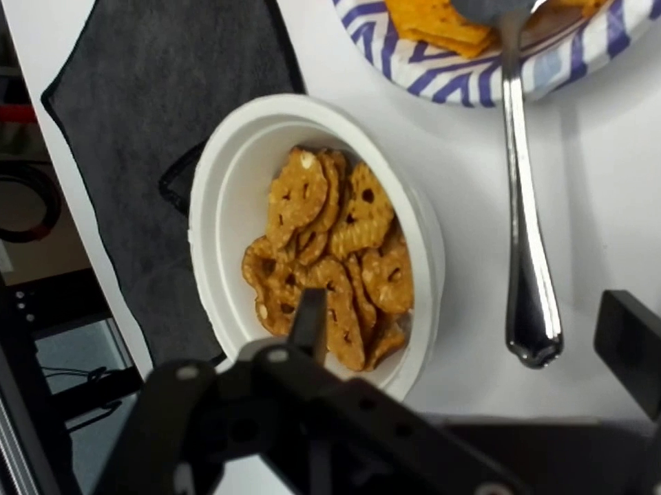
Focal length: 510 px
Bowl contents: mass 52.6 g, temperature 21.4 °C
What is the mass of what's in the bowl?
The mass of the bowl's contents is 52.6 g.
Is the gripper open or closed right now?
The gripper is open.
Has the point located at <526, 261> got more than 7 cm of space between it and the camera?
Yep
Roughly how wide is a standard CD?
About 12 centimetres.
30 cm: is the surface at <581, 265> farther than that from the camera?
Nope
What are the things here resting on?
A white tabletop.
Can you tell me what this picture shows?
A robot gripper is over a white bowl of brown pretzel-like snacks, with a dark cloth, a metal utensil and a patterned dish of orange food nearby.
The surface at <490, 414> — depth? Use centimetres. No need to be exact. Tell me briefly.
About 24 cm from the camera.
